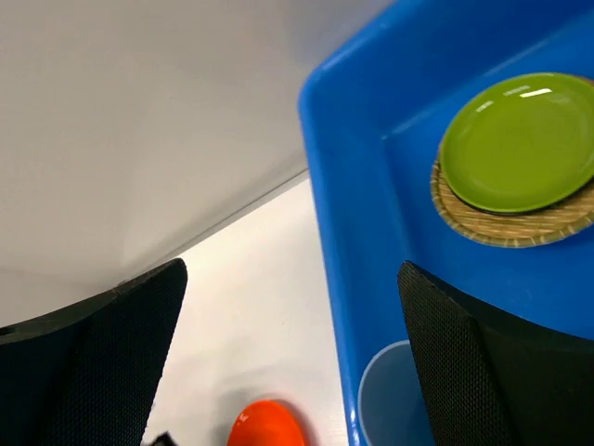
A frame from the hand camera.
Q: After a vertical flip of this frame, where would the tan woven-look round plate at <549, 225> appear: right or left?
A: right
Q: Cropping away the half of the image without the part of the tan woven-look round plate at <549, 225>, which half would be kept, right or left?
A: right
